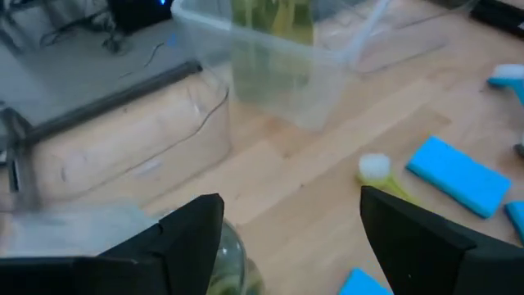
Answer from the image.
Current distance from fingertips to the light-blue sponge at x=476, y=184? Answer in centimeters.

32.7

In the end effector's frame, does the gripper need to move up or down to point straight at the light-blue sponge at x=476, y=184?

down

